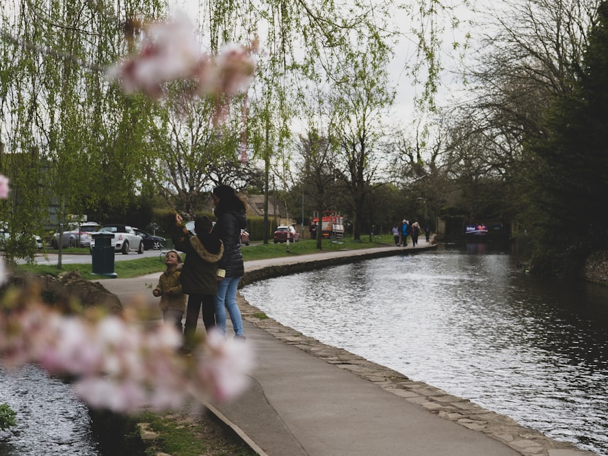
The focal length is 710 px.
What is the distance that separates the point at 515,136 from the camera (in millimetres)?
32999

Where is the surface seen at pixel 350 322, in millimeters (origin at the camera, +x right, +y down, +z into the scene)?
(938, 1904, 14358)

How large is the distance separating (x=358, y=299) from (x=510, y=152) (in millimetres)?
20504

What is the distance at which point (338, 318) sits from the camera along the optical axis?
14.9 meters

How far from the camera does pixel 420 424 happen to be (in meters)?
6.12

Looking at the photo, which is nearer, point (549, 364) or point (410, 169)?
point (549, 364)

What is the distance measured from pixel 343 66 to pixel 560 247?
21652 mm

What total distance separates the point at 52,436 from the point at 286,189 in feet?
170

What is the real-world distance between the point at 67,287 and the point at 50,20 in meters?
8.13

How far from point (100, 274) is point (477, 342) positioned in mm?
12623

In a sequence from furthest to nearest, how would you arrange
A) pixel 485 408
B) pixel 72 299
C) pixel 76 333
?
pixel 485 408
pixel 72 299
pixel 76 333

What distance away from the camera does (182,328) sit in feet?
32.9

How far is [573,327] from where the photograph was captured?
13587 millimetres

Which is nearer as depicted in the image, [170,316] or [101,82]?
[101,82]

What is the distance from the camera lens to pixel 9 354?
1.20 m

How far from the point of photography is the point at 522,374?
9.38m

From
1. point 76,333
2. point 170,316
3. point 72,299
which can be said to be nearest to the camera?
point 76,333

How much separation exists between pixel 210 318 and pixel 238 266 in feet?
2.88

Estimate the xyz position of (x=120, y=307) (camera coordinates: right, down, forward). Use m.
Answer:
(-2.89, 1.26, 11.15)

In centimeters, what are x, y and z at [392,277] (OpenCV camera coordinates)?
(315, 177, 2522)

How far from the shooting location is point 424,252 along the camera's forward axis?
4555 cm

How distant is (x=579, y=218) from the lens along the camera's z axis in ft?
78.9

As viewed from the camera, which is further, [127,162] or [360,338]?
[360,338]
